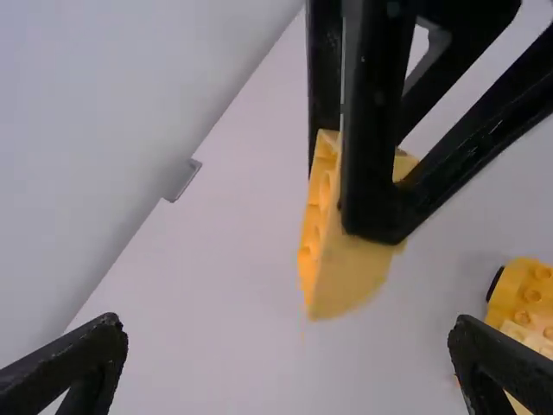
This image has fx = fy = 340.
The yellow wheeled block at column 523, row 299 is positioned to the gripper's right.
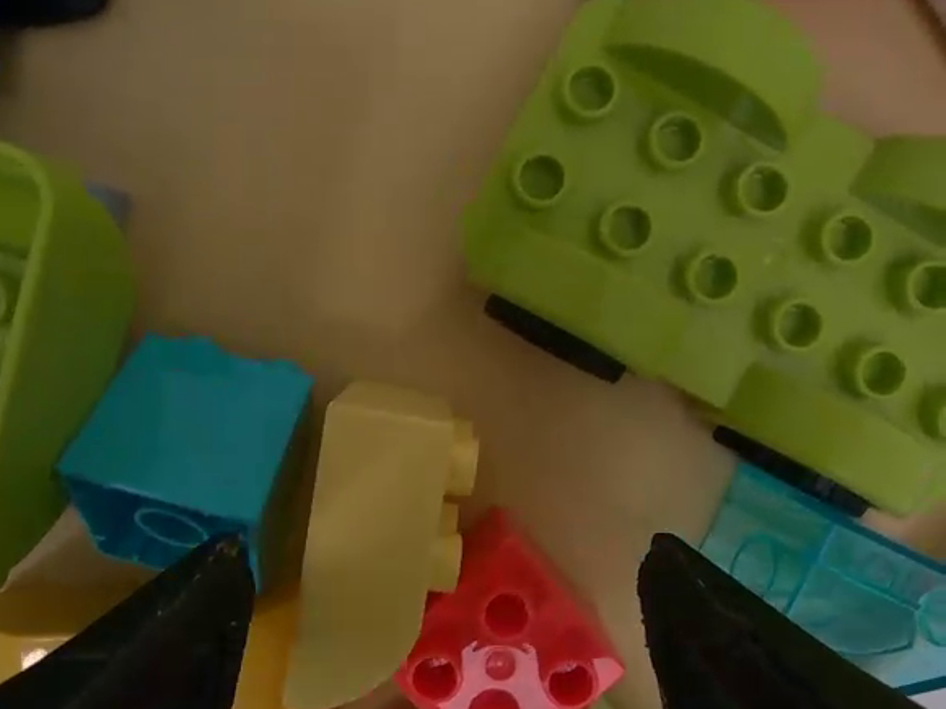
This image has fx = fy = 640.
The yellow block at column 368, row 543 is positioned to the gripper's left.
